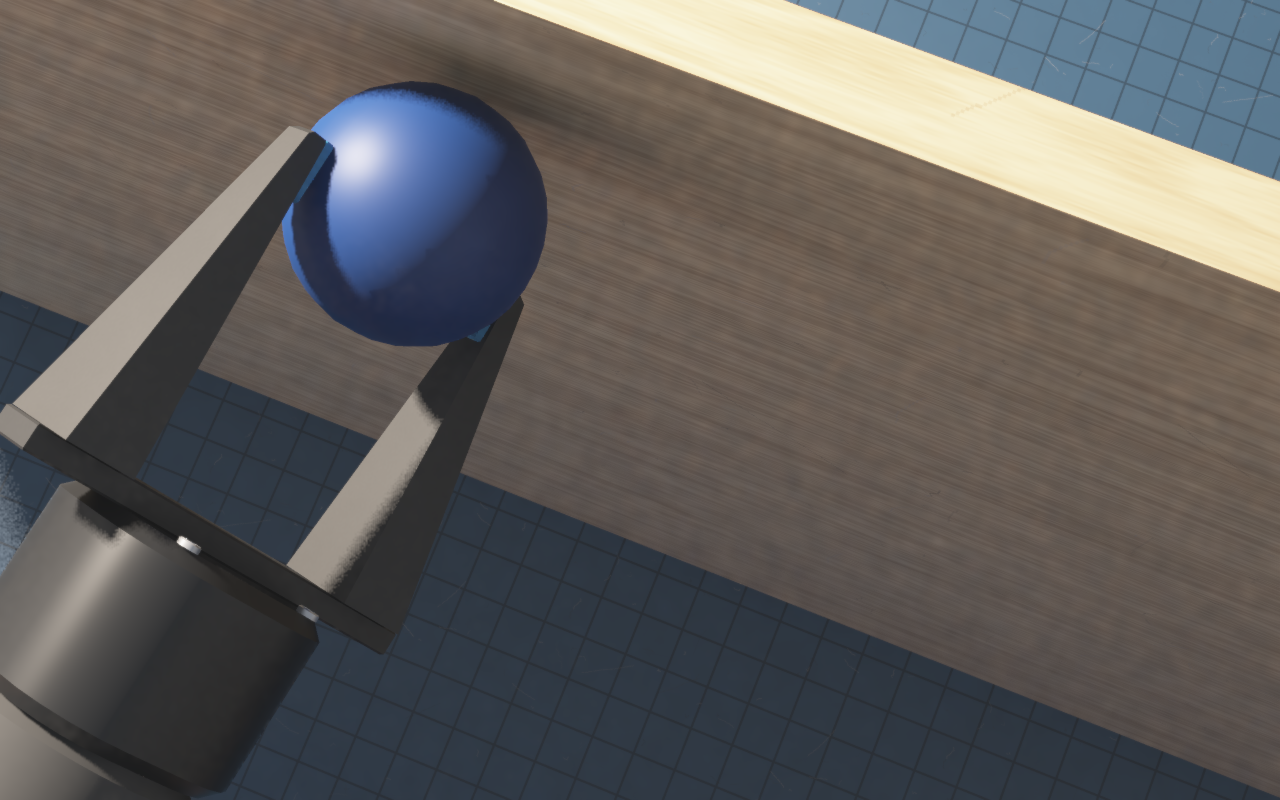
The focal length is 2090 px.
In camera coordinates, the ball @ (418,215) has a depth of 42.2 cm.
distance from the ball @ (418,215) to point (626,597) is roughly 80.6 cm
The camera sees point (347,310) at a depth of 43.5 cm.
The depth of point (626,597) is 121.2 cm.
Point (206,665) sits 41.4 cm from the camera.
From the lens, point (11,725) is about 40.7 cm away.
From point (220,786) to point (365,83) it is 16.9 cm.
